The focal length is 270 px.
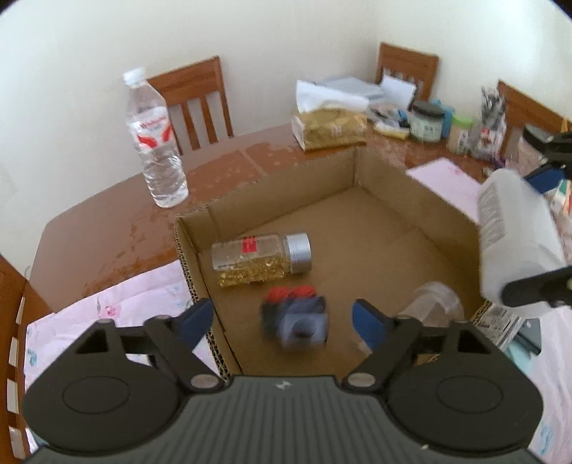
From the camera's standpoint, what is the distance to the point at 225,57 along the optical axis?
93.9cm

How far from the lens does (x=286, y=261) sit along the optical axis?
0.251m

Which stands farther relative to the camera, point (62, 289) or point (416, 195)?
point (62, 289)

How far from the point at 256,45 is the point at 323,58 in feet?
1.238

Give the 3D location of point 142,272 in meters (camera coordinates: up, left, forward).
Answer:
(-0.043, 0.182, 0.310)

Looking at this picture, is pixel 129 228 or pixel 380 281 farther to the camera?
pixel 129 228

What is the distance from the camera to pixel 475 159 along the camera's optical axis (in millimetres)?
438

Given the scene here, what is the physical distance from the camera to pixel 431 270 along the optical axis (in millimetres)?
254

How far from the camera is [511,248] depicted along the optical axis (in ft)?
0.304

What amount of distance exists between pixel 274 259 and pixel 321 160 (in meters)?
0.145

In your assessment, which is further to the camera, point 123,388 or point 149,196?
point 149,196

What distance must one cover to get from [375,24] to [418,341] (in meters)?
1.674

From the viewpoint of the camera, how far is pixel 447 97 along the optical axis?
96.6cm

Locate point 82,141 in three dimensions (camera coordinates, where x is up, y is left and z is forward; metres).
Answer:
(0.422, 0.858, 0.841)

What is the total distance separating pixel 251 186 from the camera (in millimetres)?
293

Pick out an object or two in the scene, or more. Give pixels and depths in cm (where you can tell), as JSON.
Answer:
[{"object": "white plastic bottle", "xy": [515, 236]}, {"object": "water bottle", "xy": [154, 143]}, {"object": "gold tissue pack", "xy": [329, 129], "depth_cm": 45.4}, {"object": "clear cup", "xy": [434, 300]}, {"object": "open cardboard box", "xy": [411, 200], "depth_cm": 28.3}]

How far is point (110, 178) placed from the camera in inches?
39.96

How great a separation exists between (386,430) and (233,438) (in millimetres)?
31
